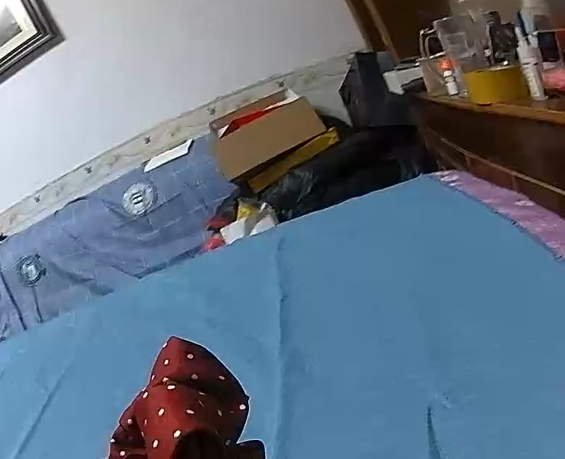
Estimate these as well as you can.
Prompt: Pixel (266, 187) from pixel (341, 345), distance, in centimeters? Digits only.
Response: 102

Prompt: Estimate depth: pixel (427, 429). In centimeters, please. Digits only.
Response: 24

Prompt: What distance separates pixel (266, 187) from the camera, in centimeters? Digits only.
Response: 134

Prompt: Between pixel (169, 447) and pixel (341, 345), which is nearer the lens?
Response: pixel (169, 447)

